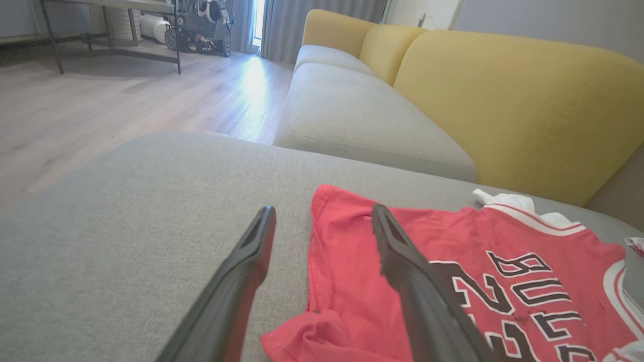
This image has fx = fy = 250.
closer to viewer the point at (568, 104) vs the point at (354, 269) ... The point at (354, 269)
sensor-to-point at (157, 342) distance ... 0.156 m
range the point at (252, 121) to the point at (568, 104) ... 1.366 m
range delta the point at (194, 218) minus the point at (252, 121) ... -1.217 m
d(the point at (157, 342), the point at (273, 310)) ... 0.077 m
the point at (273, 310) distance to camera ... 0.186 m
